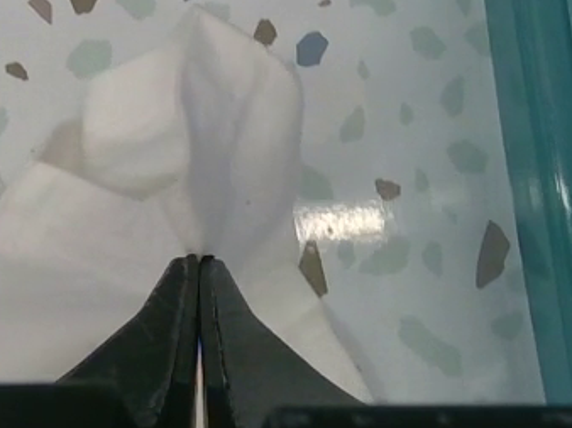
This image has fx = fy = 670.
The estimated depth of pixel (x=249, y=364) from the camera is 8.8 cm.
The camera is separated from pixel (x=503, y=214) by 28.7 cm.
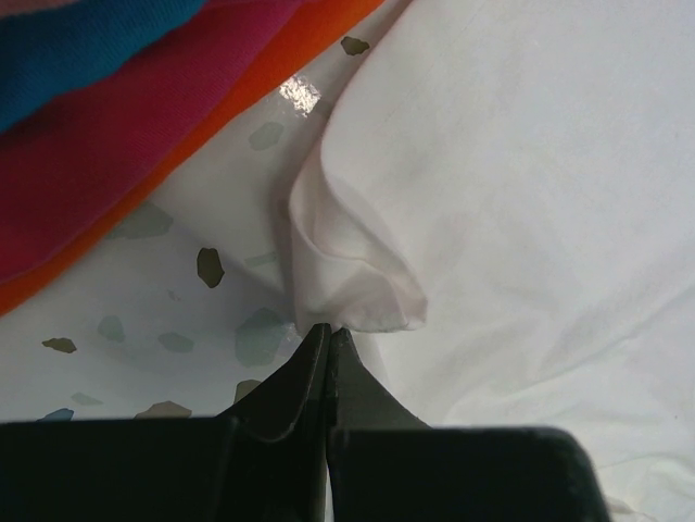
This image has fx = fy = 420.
The estimated depth of pixel (x=566, y=286) from the camera is 19.6 cm.
The camera is separated from pixel (x=184, y=197) by 12.8 cm.
